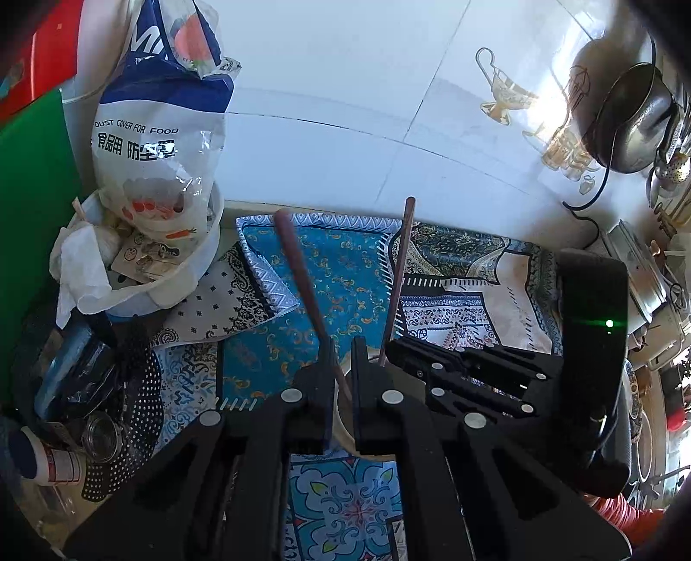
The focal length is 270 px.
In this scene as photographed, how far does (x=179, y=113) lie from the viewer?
0.415 feet

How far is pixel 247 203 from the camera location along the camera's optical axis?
329 millimetres

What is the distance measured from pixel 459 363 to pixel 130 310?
0.883 feet

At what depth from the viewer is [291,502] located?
183 millimetres

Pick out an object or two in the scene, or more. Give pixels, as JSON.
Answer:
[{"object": "chopstick", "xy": [298, 267]}]

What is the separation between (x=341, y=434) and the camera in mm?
163

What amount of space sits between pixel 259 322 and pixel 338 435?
168 millimetres

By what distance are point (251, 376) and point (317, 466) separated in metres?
0.116

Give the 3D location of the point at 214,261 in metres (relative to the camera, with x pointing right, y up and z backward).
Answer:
(-0.165, 0.021, -0.305)

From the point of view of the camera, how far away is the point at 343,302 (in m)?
0.339

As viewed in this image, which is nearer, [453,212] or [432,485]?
[432,485]

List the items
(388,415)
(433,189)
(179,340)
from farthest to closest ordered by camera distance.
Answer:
(433,189) → (179,340) → (388,415)

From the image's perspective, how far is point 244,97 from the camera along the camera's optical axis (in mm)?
216

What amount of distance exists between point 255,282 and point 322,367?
0.801 ft

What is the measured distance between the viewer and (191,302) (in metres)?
0.255

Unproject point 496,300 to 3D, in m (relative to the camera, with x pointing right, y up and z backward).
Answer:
(0.271, -0.042, -0.424)

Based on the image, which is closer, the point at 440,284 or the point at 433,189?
the point at 433,189

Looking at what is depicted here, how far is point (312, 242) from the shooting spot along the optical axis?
1.243ft
